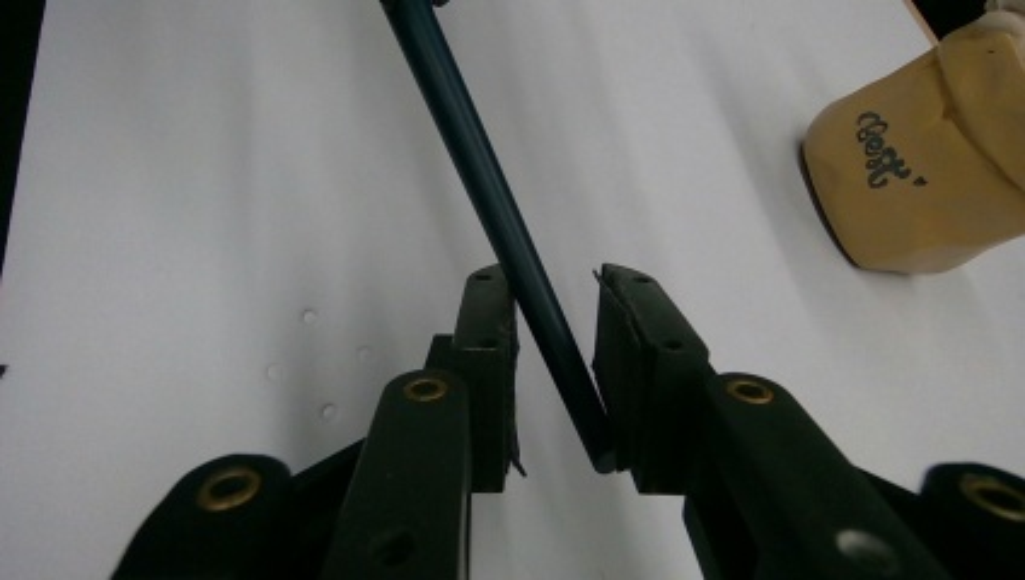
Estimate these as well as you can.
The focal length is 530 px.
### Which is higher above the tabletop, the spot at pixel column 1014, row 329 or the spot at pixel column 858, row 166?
spot at pixel column 858, row 166

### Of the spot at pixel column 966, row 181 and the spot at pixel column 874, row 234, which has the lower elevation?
spot at pixel column 874, row 234

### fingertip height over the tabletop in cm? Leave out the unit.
3

